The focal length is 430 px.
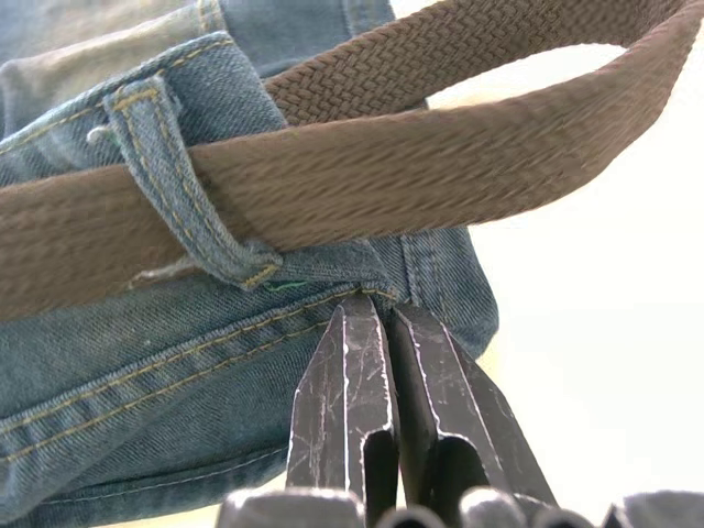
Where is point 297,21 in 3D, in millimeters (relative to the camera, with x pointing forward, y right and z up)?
(164, -22, 92)

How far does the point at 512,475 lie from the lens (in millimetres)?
55

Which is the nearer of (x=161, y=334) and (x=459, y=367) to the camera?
(x=459, y=367)

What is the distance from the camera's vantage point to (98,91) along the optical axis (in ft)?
0.28

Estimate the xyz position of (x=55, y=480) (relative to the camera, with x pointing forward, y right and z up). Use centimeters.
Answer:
(10.4, -7.4, -5.3)

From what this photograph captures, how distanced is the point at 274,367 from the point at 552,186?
0.07 meters

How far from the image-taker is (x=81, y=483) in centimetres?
11.3

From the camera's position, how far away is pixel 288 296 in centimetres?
10.0

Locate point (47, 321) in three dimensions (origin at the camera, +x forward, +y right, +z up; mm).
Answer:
(104, -75, -15)

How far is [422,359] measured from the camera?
7.0 centimetres

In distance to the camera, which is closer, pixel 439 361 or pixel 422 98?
pixel 439 361

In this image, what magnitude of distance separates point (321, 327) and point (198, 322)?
1.14 inches

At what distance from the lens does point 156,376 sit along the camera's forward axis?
102 millimetres

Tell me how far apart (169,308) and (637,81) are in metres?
0.11

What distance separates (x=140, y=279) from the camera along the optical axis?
9.0 centimetres

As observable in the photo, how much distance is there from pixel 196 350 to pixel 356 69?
0.259ft

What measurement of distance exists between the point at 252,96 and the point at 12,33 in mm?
185

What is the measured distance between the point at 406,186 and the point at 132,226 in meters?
0.05

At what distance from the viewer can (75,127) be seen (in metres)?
0.09

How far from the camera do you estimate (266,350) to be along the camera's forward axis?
103 mm
